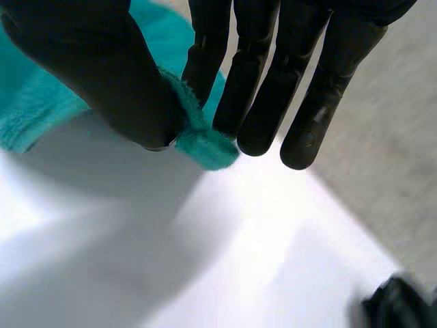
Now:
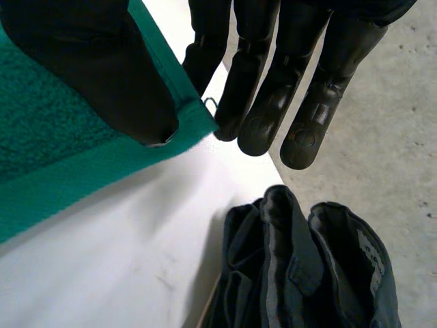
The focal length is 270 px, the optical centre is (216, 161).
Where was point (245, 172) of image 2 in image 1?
[348, 262]
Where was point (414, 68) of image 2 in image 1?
out of view
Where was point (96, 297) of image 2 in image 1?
out of view
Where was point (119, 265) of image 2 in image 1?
out of view
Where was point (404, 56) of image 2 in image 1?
out of view
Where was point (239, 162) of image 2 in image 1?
[340, 254]
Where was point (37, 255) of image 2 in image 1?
out of view
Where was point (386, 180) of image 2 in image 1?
out of view
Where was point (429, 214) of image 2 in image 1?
out of view
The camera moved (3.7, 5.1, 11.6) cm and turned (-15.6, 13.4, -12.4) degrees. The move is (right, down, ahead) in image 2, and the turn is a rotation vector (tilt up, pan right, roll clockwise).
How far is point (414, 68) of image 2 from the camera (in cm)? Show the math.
Match in image 1: out of view, so can't triangulate
Depth: about 41.1 cm
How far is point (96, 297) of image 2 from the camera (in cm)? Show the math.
Match in image 1: out of view, so can't triangulate
Depth: about 13.9 cm
